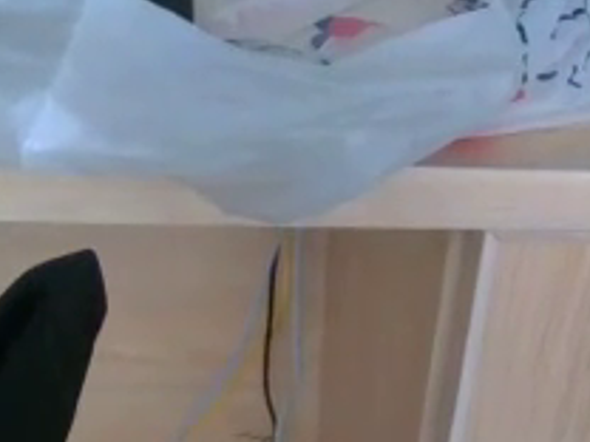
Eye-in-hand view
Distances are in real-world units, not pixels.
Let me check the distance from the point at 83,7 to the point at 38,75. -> 0.013 m.
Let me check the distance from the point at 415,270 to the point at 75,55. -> 0.191 m.
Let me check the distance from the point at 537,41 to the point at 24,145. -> 0.134 m.
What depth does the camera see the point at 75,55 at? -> 0.150 m.
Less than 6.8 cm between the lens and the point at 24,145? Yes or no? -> No.
